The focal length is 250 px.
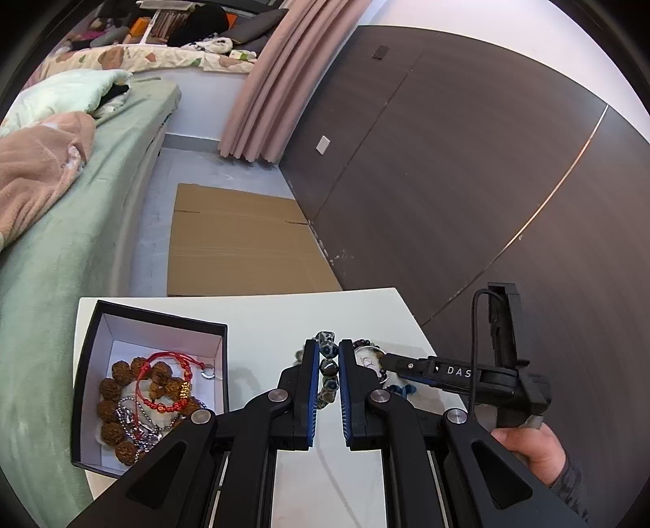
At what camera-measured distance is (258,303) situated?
267mm

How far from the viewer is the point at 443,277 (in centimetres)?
69.1

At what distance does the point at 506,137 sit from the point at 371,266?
0.67 metres

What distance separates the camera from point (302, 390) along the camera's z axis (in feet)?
0.27

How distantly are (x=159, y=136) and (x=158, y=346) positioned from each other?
3.543ft

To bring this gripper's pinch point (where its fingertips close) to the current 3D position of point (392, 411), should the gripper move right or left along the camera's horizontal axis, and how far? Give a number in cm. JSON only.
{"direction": "right", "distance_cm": 2.1}

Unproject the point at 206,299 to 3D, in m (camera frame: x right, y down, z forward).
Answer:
(-0.124, 0.018, 0.237)

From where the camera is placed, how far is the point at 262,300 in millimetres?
273

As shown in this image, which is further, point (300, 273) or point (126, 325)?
point (300, 273)

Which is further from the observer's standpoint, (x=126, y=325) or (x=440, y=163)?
(x=440, y=163)

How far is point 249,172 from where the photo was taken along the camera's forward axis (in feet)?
4.54

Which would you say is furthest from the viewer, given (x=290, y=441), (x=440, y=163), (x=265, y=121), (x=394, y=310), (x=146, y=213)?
(x=265, y=121)

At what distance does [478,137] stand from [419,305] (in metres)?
0.57

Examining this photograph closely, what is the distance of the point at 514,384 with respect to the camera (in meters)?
0.15

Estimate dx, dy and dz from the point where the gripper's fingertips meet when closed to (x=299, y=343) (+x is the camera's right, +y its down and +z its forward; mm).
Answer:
(-29, 30, 129)

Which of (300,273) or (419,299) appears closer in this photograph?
(419,299)

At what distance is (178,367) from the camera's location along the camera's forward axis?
175 mm

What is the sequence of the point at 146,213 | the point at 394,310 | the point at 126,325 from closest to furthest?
the point at 126,325
the point at 394,310
the point at 146,213

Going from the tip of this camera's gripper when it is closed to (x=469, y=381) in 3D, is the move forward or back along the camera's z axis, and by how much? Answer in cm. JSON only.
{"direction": "forward", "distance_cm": 3.5}

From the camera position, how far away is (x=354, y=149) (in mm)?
997

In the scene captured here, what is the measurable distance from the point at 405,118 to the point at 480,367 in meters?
0.94

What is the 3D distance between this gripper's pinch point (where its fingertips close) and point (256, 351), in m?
0.12

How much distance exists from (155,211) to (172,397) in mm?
985

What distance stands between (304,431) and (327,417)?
0.563 feet

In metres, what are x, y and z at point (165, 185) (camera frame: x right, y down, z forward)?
(-0.778, -0.470, 0.957)

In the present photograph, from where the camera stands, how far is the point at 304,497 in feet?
0.49

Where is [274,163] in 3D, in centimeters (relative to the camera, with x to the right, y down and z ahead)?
(-37.1, -84.9, 160.4)
